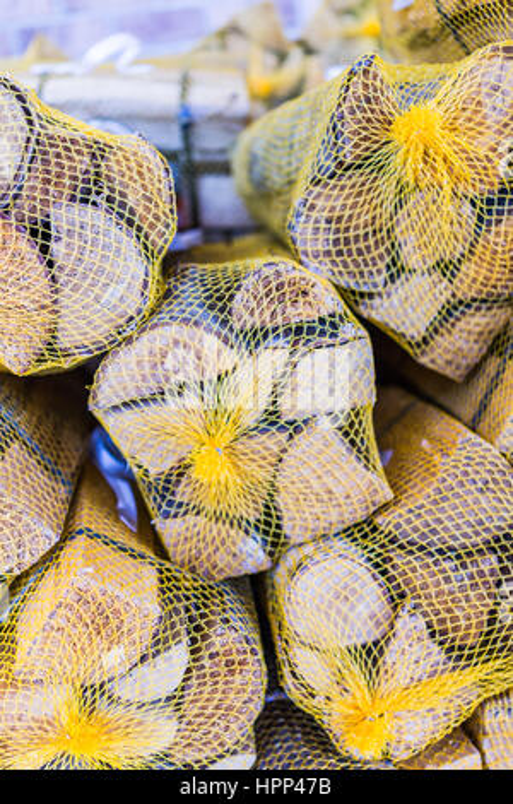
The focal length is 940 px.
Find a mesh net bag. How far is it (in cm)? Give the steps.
Location: (245, 409)
Endpoints: (235, 245), (255, 570)
Apparent span = sqrt((255 - 235)^2 + (570 - 245)^2) = 326 px
Real span: about 27.0 cm
Distance from the camera = focal length * real span / apparent span = 940 * 27.0 / 326 = 77.9 cm
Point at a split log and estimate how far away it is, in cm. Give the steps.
Location: (88, 603)
Endpoints: (67, 681), (112, 495)
Apparent span = sqrt((112 - 67)^2 + (681 - 495)^2) = 191 px
Real span: about 15.6 cm
Distance from the camera = focal length * real span / apparent span = 940 * 15.6 / 191 = 76.8 cm
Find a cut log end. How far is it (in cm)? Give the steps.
Location: (94, 277)
Endpoints: (88, 206), (101, 349)
Apparent span = sqrt((101 - 88)^2 + (349 - 206)^2) = 144 px
Real span: about 11.6 cm
Distance from the camera = focal length * real span / apparent span = 940 * 11.6 / 144 = 75.7 cm
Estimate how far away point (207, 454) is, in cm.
78.0
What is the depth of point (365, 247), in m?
0.807
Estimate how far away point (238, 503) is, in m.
0.804
